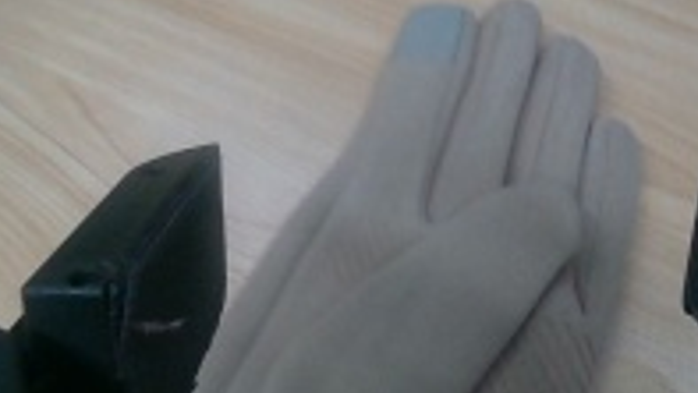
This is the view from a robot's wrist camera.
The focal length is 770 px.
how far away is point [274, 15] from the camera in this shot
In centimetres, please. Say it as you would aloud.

twenty-four centimetres

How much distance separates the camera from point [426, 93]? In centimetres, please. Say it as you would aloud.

twenty-two centimetres

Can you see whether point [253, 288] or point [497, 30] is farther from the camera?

point [497, 30]

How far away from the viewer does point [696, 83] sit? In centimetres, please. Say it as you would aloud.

twenty-two centimetres

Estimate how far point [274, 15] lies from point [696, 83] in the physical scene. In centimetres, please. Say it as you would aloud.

thirteen centimetres

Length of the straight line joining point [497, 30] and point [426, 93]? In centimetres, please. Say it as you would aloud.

three centimetres

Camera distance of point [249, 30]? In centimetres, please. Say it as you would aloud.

twenty-four centimetres

